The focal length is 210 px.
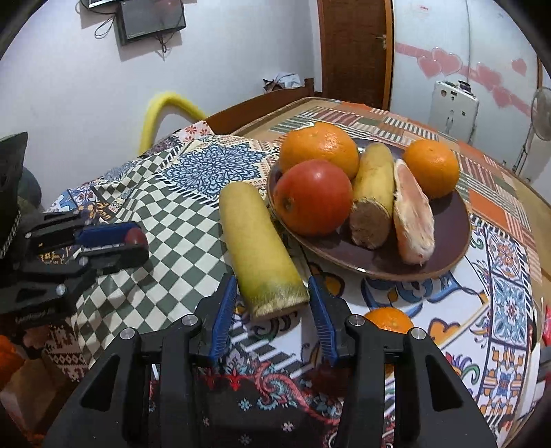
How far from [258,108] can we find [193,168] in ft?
2.433

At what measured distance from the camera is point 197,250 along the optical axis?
16.7 cm

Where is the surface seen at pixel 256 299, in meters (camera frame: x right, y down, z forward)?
(-0.006, 0.036, 0.104)

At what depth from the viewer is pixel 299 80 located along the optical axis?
5.183ft

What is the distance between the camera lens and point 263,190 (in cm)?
21.6

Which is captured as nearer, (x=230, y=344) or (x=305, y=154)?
(x=230, y=344)

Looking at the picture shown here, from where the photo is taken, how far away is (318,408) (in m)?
0.080

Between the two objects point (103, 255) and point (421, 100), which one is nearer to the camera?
point (103, 255)

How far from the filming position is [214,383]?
95 millimetres

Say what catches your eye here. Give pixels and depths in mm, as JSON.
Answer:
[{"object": "red apple", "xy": [313, 196], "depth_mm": 113}, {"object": "dark brown round plate", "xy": [447, 241], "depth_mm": 124}, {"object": "small orange tangerine", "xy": [389, 318], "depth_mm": 84}]

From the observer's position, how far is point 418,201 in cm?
12.8

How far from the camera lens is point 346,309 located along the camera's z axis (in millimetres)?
85

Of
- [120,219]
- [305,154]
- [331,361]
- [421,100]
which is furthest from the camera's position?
[421,100]

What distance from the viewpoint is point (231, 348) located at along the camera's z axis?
4.34 inches

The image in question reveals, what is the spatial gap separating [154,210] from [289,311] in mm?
182

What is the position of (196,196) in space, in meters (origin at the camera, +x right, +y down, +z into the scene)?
(-0.078, -0.035, 0.220)

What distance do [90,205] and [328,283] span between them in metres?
0.310

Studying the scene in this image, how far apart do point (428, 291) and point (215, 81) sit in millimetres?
1621
